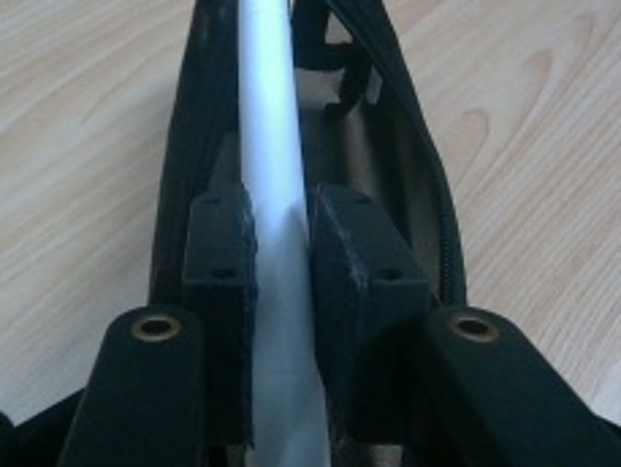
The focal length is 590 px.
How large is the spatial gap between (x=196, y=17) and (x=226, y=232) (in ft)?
0.39

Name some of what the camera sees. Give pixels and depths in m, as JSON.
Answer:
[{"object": "white pen", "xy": [267, 123], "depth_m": 0.129}]

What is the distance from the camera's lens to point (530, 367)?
0.07 meters

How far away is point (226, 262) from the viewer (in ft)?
0.27

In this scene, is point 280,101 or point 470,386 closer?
point 470,386

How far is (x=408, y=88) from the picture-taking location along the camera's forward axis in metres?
0.17

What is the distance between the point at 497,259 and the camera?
22.1 cm

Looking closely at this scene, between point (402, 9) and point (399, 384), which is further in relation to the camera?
point (402, 9)

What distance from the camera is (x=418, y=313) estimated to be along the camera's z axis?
0.08 meters

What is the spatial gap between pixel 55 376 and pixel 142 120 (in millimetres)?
108

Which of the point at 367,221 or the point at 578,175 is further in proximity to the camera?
the point at 578,175

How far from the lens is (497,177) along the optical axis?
0.786 ft

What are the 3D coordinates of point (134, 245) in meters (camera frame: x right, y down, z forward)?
(-0.064, 0.004, 0.207)

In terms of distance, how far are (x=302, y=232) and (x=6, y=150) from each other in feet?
0.54

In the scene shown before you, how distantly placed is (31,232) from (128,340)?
0.522ft

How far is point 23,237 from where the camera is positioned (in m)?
0.20

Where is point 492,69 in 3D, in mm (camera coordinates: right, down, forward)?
(78, -72, 269)

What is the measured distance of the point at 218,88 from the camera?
0.16m
